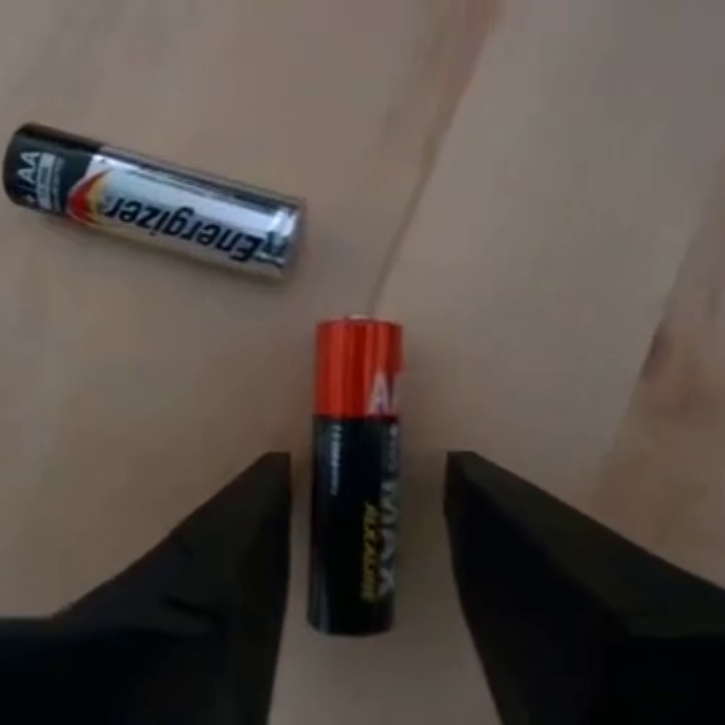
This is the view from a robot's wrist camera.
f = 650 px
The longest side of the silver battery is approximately two inches.
